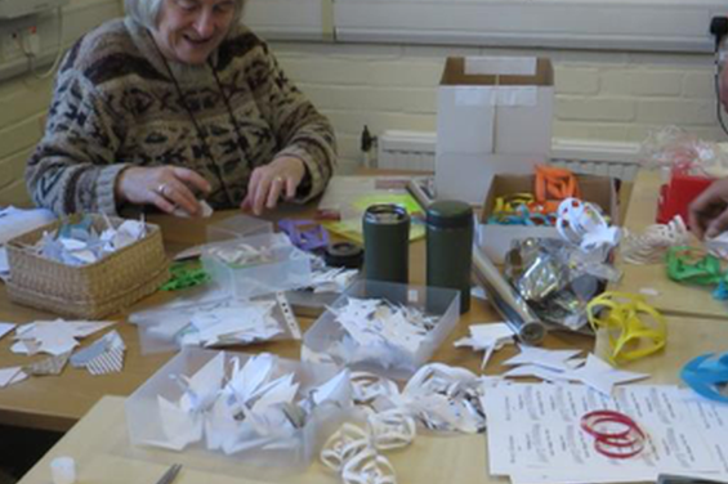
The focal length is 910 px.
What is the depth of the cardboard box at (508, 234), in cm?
172.3
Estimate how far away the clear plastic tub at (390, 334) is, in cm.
131.6
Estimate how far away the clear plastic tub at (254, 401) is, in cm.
107.6
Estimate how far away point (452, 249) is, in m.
1.40
